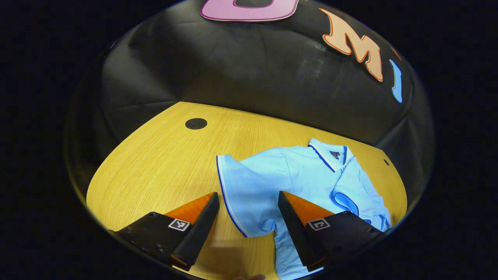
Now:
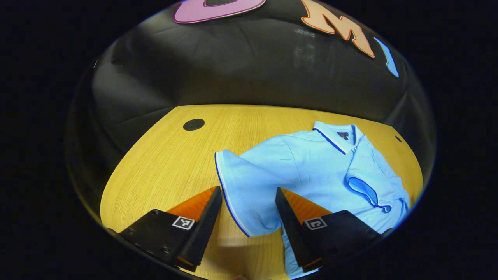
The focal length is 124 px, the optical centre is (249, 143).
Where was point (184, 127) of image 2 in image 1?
[186, 125]
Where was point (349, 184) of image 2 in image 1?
[335, 198]
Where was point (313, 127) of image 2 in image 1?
[308, 144]
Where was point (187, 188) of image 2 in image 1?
[186, 187]
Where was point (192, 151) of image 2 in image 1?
[192, 150]
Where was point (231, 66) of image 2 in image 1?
[243, 72]
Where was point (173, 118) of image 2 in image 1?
[175, 113]
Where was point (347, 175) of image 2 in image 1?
[333, 190]
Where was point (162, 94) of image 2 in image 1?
[167, 86]
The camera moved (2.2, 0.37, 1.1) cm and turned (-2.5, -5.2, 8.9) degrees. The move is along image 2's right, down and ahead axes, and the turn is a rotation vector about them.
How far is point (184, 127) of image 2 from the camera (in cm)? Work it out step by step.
Same point in image 1: (186, 125)
Lens distortion: too large to triangulate
Estimated depth ≈ 25.8 cm
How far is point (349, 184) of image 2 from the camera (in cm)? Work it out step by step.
Same point in image 1: (335, 198)
Lens distortion: too large to triangulate
Estimated depth ≈ 13.9 cm
